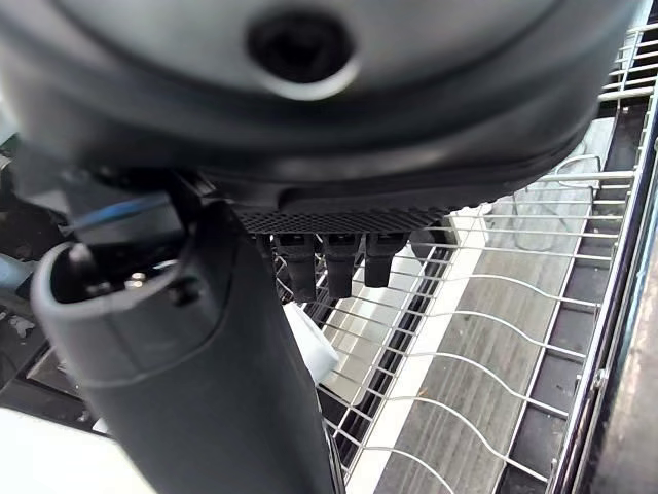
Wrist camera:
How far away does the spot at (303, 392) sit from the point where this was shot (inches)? about 2.9 inches
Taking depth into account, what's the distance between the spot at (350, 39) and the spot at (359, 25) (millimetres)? about 2 millimetres
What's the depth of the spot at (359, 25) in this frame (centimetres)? about 4.0 centimetres
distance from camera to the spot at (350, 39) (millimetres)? about 42 millimetres
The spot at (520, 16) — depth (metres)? about 0.041 metres
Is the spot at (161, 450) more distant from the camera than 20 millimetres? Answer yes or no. yes
